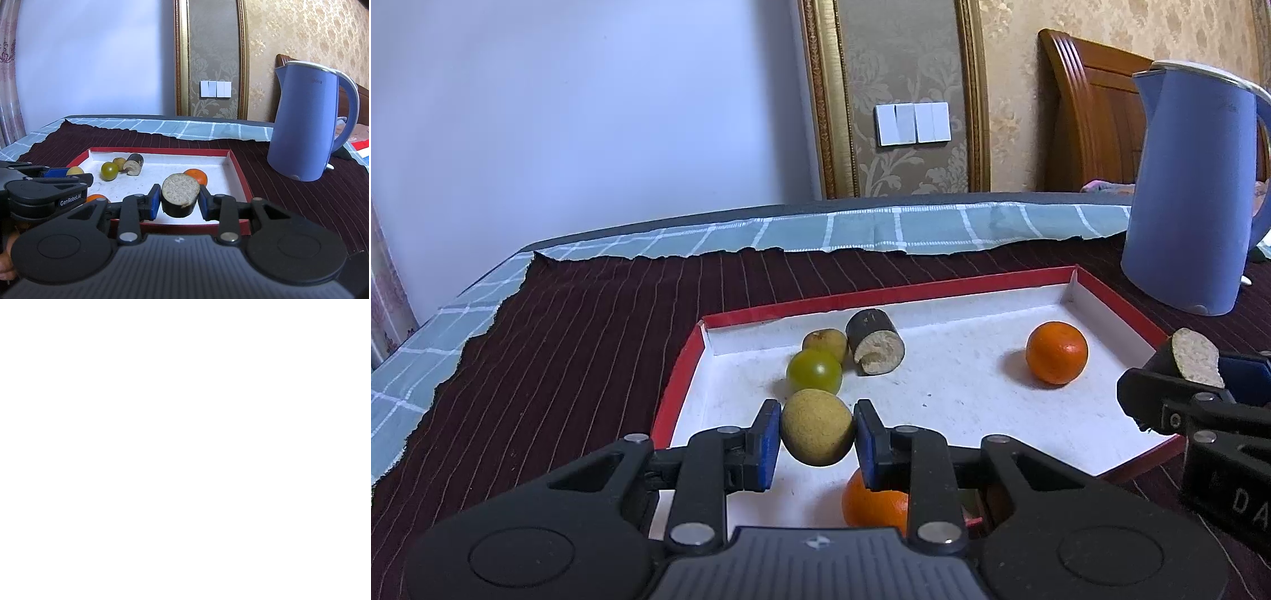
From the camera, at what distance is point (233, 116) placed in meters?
0.937

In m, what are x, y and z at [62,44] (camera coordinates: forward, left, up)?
(0.793, 0.774, 0.675)

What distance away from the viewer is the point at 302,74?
0.750 feet

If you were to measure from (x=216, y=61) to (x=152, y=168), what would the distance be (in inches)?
28.74

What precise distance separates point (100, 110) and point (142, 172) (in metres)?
0.833

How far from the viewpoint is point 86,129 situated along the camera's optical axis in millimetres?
587

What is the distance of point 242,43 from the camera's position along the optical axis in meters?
0.767

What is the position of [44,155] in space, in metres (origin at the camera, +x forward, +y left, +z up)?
(0.393, 0.396, -0.029)

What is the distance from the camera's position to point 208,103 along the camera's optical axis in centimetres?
90.2

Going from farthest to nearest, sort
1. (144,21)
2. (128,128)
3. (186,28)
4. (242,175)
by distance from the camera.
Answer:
(144,21)
(186,28)
(128,128)
(242,175)

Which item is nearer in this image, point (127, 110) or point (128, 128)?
point (128, 128)

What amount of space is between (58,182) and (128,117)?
0.609 m

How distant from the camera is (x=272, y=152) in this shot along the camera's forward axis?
333mm

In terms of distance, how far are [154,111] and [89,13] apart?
0.803 metres

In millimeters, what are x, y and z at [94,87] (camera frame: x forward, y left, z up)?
(932, 524, 358)

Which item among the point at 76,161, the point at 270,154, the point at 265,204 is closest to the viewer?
the point at 265,204

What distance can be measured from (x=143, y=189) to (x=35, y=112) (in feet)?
4.230

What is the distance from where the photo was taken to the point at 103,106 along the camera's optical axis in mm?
980

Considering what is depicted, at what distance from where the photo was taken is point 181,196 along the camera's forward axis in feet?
0.397

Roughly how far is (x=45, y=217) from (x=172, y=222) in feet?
0.523

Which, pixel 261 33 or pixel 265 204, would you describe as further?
pixel 261 33

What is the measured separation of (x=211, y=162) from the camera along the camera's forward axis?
343 mm

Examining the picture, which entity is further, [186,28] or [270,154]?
[186,28]
